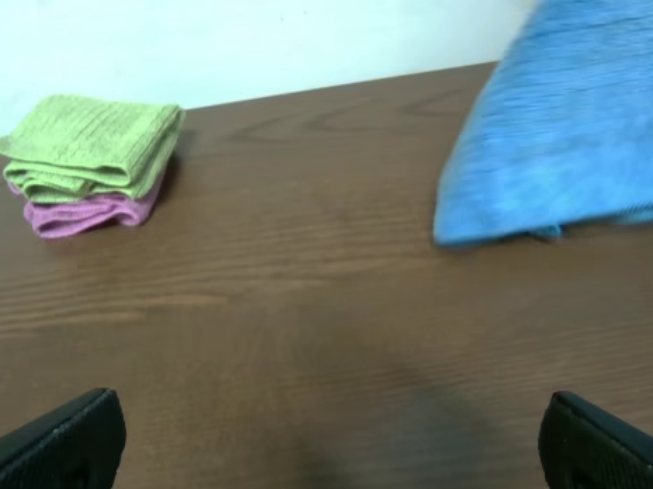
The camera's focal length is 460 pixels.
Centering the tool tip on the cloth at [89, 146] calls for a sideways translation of 207 mm left.
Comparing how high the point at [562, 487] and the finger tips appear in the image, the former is lower.
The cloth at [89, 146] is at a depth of 392 mm.
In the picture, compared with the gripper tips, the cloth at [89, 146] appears higher.
